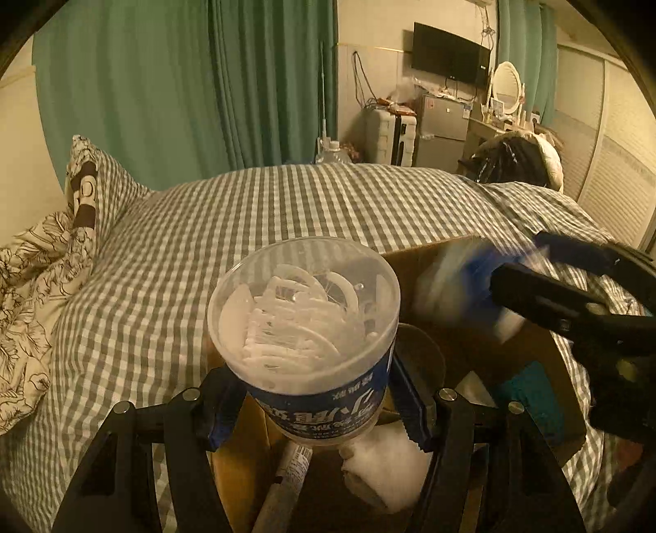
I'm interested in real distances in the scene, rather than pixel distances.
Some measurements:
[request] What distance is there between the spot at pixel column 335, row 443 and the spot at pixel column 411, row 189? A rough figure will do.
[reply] Roughly 42 cm.
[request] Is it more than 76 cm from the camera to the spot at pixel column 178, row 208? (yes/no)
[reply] No.
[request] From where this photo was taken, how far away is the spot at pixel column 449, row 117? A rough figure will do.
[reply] Roughly 131 cm.
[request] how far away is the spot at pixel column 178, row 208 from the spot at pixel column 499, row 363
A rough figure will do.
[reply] Roughly 51 cm.
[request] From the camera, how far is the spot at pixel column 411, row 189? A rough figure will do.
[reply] Roughly 41 cm.
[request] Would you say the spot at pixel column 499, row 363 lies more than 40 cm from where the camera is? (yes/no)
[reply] No.
